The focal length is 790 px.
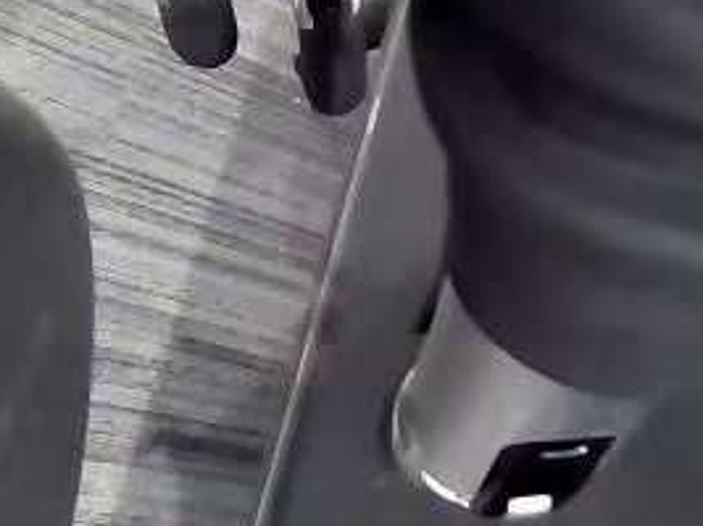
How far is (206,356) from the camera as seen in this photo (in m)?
0.640

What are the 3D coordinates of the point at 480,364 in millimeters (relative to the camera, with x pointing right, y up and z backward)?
(13, -10, -79)

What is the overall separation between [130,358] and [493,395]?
0.565m

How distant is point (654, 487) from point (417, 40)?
0.551 feet

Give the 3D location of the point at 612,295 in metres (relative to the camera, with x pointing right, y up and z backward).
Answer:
(0.022, -0.003, -0.067)

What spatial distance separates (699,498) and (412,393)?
0.422ft

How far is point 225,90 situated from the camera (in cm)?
63.6

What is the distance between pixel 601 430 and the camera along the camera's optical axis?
0.271 ft

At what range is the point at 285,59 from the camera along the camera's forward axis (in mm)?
658

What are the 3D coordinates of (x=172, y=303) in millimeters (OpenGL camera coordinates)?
(-134, -30, -626)

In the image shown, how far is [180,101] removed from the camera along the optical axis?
0.621 metres

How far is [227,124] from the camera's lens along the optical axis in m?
0.639

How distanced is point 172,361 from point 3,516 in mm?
495

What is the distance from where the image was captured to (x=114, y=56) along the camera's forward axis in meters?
0.598

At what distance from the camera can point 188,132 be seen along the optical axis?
0.625 m

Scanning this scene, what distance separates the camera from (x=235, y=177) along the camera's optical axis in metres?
0.643

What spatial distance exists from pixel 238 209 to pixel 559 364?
0.584 metres

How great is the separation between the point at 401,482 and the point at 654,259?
25.9 cm
